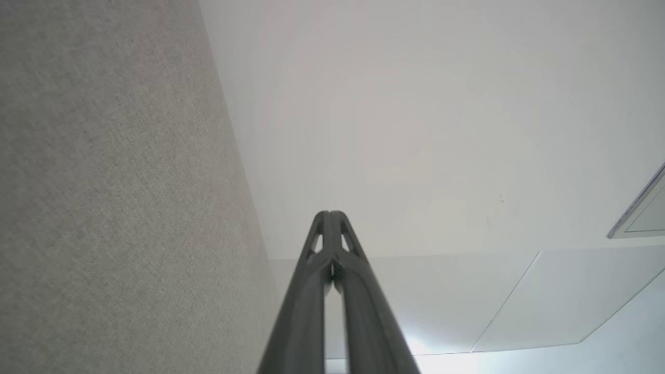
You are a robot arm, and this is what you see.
**Question:** what is distance of the spot at pixel <129, 51> to the camera
[cm]
**Answer:** 18.5

**Question:** The spot at pixel <182, 67> — depth (cm)?
**Answer:** 25.8

**Question:** What's the z-distance of the spot at pixel <58, 346> from the camera (cm)?
**Answer:** 13.0

**Question:** Distance of the spot at pixel <69, 209> from the lens (cm)?
**Answer:** 13.8

**Question:** distance camera the spot at pixel <176, 145>
[cm]
**Answer:** 23.8

**Question:** Where along the depth axis is the spot at pixel <108, 139>, counting from the camera (cm)?
**Answer:** 16.5

